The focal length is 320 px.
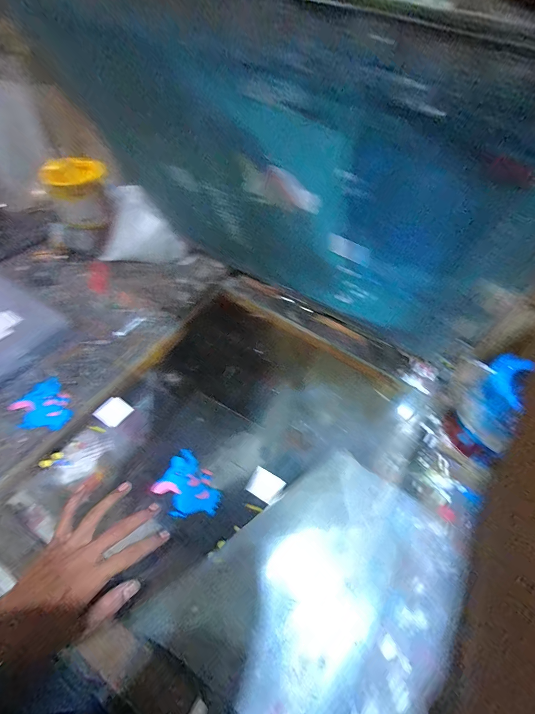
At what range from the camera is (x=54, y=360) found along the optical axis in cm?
54.7

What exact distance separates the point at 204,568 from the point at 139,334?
1.315ft

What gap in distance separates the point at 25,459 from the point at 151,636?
292 millimetres

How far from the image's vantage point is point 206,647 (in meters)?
0.36

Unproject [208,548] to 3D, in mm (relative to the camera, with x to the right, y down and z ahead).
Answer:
(-75, 244, 412)

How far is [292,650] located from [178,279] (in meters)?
0.63

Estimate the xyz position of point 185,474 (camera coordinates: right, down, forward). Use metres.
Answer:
(-0.118, 0.169, 0.465)

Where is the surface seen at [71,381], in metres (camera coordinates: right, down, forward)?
(-0.324, 0.040, 0.534)

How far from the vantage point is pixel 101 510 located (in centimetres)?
39.0

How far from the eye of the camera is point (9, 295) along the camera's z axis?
60.2 centimetres

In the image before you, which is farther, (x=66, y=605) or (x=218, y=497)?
(x=218, y=497)

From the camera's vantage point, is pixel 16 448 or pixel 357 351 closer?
pixel 16 448

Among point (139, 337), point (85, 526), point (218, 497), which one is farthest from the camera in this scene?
point (139, 337)

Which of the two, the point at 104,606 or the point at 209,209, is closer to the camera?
the point at 104,606

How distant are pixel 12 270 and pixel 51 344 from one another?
233 mm

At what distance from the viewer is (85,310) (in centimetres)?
62.1

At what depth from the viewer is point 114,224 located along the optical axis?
675mm

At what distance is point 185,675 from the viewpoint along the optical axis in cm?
35.1

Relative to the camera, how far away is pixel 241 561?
1.326ft

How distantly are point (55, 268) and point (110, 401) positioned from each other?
0.36 m

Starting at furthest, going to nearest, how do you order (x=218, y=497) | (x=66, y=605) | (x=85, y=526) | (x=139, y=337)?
(x=139, y=337) > (x=218, y=497) > (x=85, y=526) > (x=66, y=605)

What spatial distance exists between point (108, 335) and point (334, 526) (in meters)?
0.49

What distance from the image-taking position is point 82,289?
0.66m
